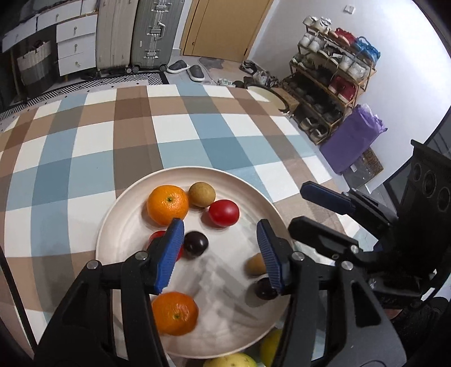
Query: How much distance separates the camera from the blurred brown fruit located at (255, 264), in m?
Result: 0.159 m or so.
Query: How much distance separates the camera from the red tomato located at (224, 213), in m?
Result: 0.171 m or so.
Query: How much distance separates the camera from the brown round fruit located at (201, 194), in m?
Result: 0.176 m or so.
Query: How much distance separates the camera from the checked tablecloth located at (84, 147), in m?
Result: 0.188 m or so.
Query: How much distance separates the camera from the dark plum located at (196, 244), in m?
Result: 0.145 m or so.
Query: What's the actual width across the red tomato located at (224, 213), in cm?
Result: That'd be about 3.2 cm.
